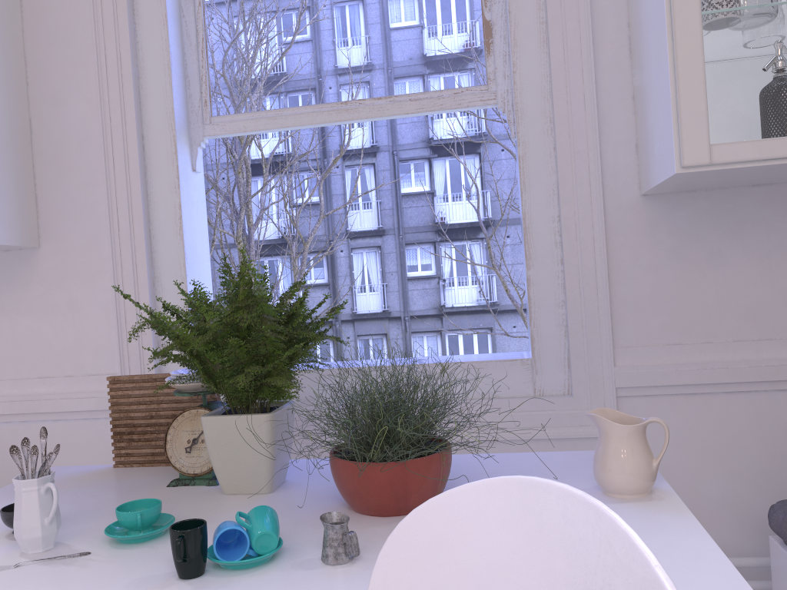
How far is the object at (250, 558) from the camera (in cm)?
108.8
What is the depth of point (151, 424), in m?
1.736
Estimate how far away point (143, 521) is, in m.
1.208
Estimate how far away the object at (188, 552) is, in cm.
103.7
